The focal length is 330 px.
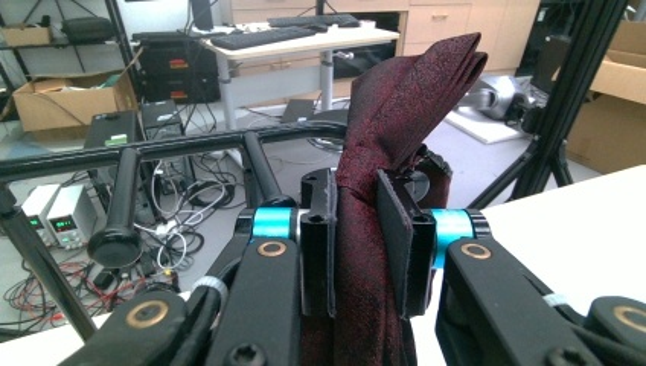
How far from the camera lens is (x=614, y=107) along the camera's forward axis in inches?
61.46

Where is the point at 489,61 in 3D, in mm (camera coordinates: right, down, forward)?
(1519, -1106, 2996)

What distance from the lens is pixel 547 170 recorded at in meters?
1.270

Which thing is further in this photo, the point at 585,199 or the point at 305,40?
the point at 305,40

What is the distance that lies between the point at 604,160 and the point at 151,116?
7.206 ft

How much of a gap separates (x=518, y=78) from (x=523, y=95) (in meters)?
1.298

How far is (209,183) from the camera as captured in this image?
154.4 cm

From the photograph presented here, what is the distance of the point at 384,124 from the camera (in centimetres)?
11.9

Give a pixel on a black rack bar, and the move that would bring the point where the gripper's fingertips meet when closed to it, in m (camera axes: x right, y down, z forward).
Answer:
(189, 145), offset (-0.061, -0.022, 0.014)

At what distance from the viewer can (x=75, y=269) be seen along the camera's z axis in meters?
1.159

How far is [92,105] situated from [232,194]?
111.2 cm

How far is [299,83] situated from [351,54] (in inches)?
35.82

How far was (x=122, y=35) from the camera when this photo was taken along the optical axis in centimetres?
221.7

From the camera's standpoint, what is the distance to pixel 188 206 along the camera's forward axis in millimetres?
1443

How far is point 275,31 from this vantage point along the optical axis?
136.0cm

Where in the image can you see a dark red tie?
(384, 107)

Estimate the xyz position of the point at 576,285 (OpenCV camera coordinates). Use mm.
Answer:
(239, 97, 309)

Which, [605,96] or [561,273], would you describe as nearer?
[561,273]

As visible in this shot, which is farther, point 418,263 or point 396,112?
point 396,112
